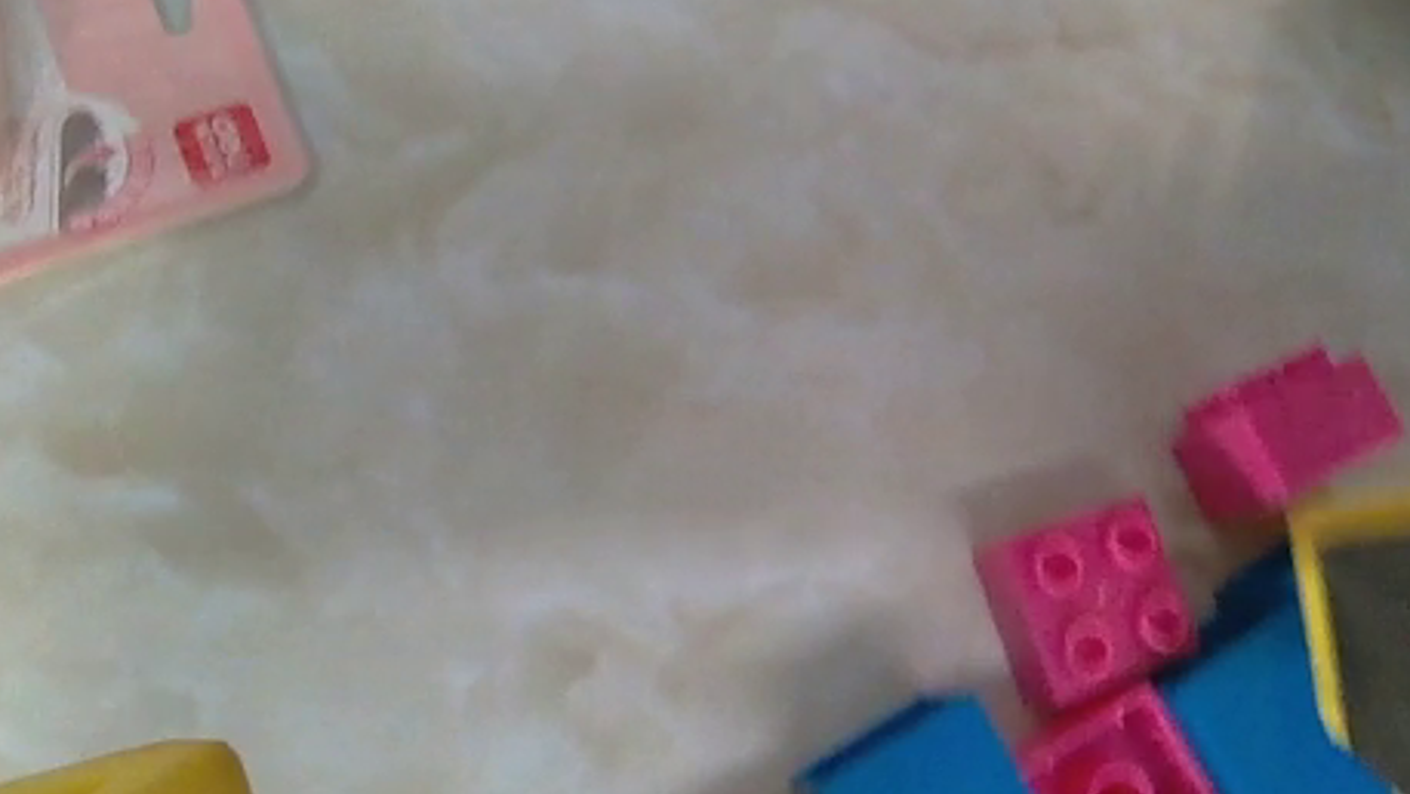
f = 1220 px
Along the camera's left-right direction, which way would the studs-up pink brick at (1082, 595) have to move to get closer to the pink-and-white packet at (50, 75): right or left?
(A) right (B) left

B

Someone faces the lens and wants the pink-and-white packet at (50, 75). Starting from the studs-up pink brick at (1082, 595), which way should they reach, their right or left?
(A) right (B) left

A

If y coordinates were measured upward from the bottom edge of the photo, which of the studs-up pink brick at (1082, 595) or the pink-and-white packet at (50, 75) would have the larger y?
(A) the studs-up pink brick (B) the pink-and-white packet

B

